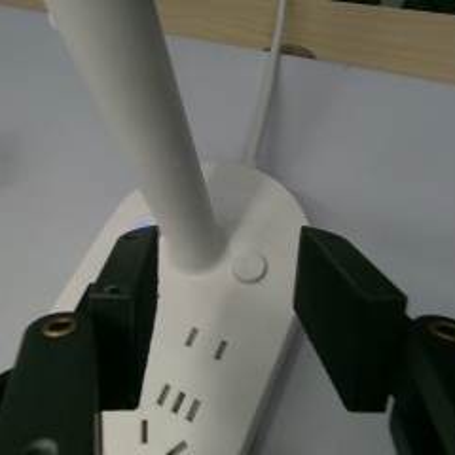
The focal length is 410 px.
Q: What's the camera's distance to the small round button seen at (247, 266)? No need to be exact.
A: 17 centimeters
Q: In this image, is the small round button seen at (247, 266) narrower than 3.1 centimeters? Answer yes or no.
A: yes
